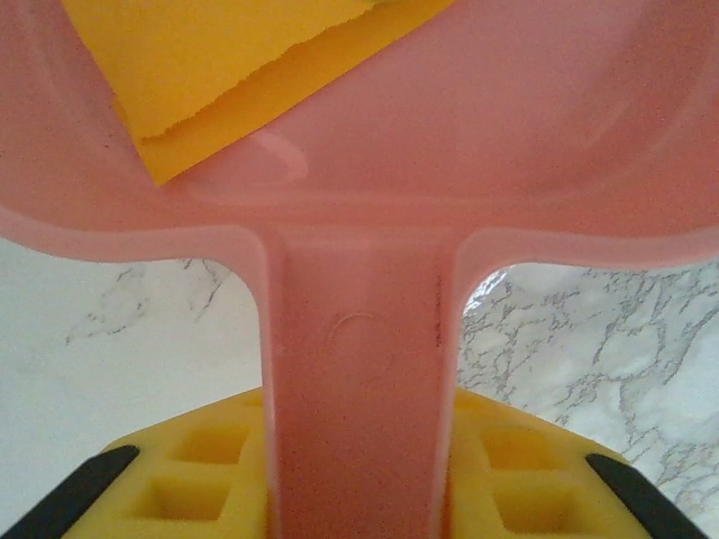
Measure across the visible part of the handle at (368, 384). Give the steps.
Actual size ≈ 2.5 cm
Opposite edges: (264, 384), (454, 384)
Size in pixels = 454 − 264 = 190 px
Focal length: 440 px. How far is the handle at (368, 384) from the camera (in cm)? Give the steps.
Depth = focal length × actual size ÷ size in pixels = 440 × 2.5 ÷ 190 = 5.8 cm
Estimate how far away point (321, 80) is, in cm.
8.5
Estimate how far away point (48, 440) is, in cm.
14.8
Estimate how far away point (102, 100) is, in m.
0.083
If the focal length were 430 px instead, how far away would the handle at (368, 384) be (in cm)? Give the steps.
Depth = focal length × actual size ÷ size in pixels = 430 × 2.5 ÷ 190 = 5.7 cm
